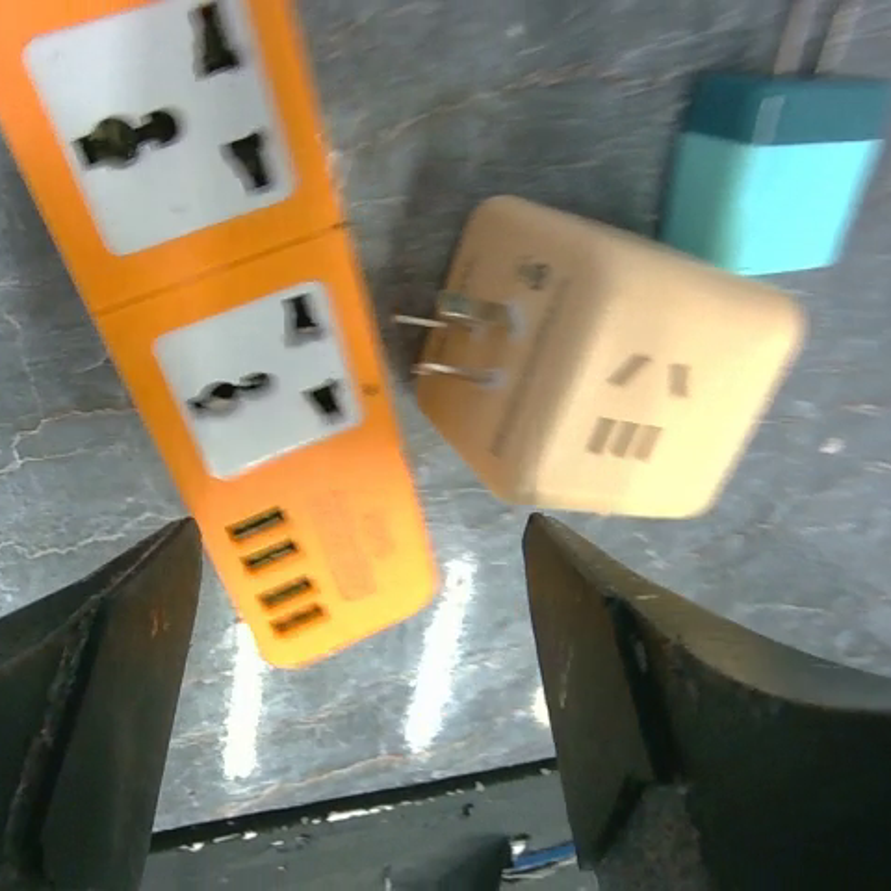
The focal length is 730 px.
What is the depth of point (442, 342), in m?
0.177
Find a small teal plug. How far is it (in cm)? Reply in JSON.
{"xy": [776, 153], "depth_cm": 16.4}
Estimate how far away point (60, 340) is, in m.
0.157
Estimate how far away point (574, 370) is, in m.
0.136
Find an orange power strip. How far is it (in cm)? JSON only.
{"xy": [158, 121], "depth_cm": 11.7}
